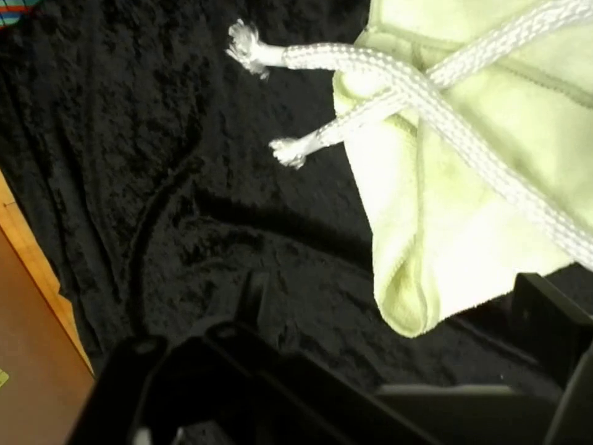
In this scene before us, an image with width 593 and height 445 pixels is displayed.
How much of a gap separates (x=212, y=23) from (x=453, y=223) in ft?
0.658

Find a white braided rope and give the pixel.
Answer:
[483,149]

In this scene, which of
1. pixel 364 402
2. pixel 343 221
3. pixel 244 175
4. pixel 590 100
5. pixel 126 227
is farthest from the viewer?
pixel 126 227

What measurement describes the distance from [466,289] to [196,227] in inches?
9.02

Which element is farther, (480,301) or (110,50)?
(110,50)

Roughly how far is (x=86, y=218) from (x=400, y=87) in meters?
0.365

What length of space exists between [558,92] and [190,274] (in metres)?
0.328

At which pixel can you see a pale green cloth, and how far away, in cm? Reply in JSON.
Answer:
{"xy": [466, 204], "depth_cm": 22.5}

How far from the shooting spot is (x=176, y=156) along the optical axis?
0.367 meters

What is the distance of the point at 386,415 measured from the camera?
0.076 metres

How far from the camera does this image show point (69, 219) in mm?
490

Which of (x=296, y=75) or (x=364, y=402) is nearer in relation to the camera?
(x=364, y=402)

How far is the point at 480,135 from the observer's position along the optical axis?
208 mm

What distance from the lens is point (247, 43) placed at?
11.17 inches

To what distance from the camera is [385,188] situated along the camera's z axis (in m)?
0.255

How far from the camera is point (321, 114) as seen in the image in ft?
0.927

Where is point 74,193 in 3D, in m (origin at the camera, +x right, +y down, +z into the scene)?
(-0.219, -0.028, 0.452)

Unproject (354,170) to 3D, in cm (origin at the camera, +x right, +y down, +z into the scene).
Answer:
(3.6, -3.2, 27.5)

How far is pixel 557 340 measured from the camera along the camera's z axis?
0.423ft
